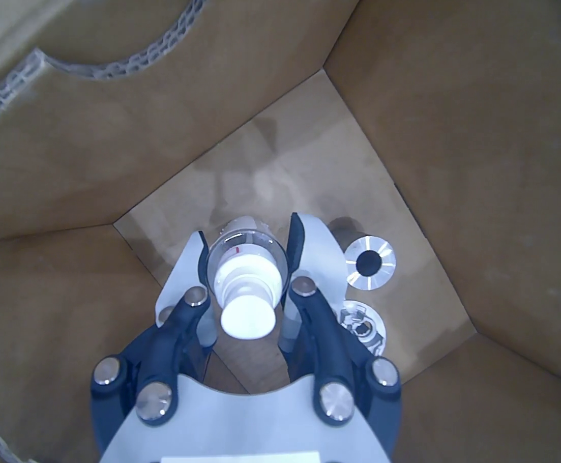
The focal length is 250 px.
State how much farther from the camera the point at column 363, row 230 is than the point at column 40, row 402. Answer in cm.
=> 14.3
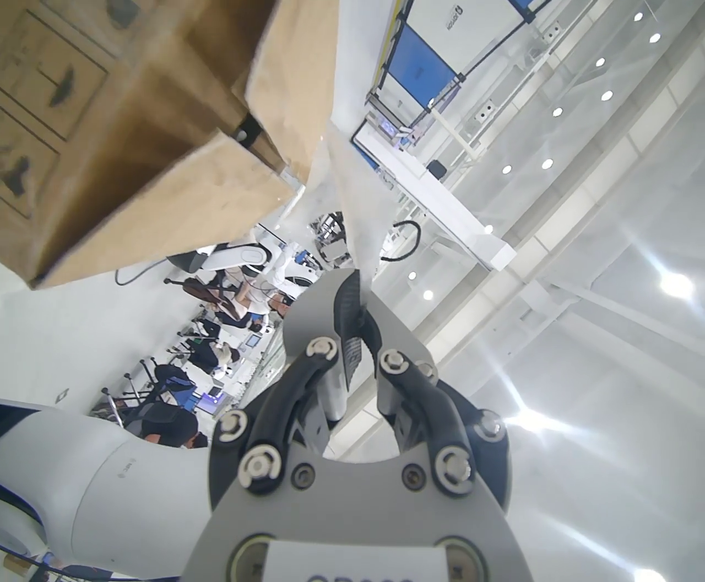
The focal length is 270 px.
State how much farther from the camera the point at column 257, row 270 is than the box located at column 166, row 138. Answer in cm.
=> 203.0
